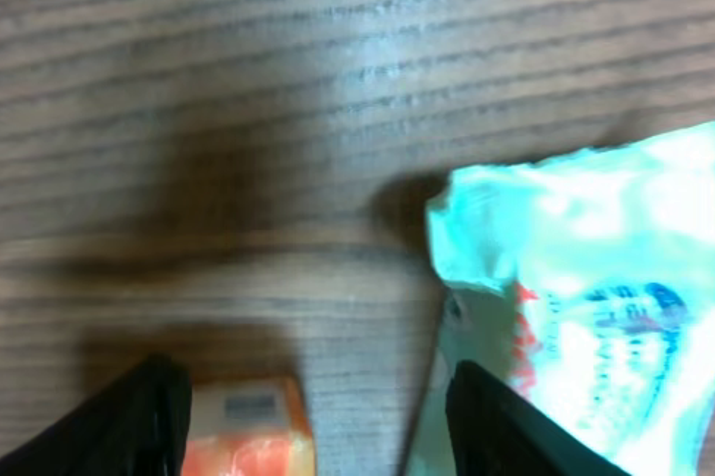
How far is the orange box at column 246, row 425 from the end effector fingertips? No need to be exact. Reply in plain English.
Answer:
22 mm from the fingertips.
